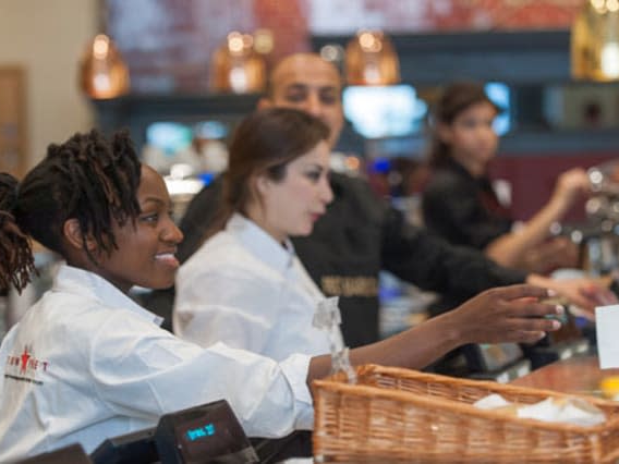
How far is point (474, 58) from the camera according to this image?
12.2 meters

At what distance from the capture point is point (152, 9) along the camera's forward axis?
560 inches

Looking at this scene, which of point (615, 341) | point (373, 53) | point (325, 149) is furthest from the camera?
point (373, 53)

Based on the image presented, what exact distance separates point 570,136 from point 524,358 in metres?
8.60

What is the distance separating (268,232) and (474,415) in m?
2.02

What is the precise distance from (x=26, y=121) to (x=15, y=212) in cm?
1204

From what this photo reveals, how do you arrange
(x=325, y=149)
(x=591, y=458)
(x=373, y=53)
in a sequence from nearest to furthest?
(x=591, y=458), (x=325, y=149), (x=373, y=53)

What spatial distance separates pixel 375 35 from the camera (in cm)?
824

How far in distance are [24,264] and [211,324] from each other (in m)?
0.90

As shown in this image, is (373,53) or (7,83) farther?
(7,83)

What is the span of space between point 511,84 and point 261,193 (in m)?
8.33

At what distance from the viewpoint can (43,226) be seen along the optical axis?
8.90 ft

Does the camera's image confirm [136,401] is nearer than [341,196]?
Yes

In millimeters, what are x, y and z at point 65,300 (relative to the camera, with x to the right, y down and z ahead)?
(-348, 97, 2551)

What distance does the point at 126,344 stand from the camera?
2407 mm

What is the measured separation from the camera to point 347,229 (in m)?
4.46

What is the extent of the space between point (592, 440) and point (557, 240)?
3.93 m

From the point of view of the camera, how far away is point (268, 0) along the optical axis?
14210mm

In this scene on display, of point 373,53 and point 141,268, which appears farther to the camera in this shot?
point 373,53

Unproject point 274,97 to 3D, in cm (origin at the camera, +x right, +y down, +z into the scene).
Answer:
(-10, -38, 505)

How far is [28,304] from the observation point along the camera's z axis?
7.16m

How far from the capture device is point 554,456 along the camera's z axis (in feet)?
6.15

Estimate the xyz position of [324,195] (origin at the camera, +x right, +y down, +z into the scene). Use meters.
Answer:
(0.03, -0.08, 3.99)
